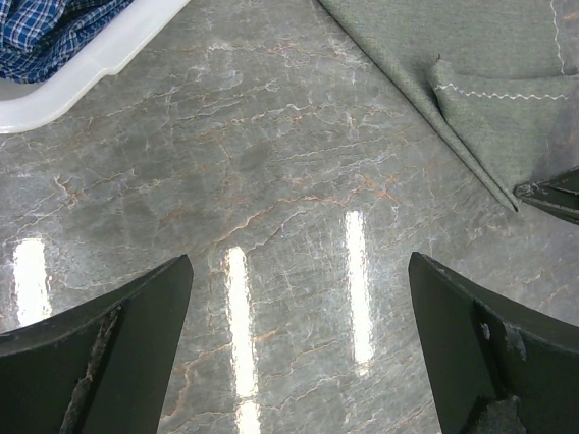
Prompt: Give the depth of point [101, 345] relative to the camera.
1) 3 inches 2) 2 inches
Response: 1)

Prompt: Please verify whether the lens is less than 11 inches from point [71, 9].
1) Yes 2) No
Response: 1)

Prompt: Please determine how far apart point [577, 286] and point [157, 202] are.
1) 12 inches 2) 23 inches 3) 6 inches
Response: 2)

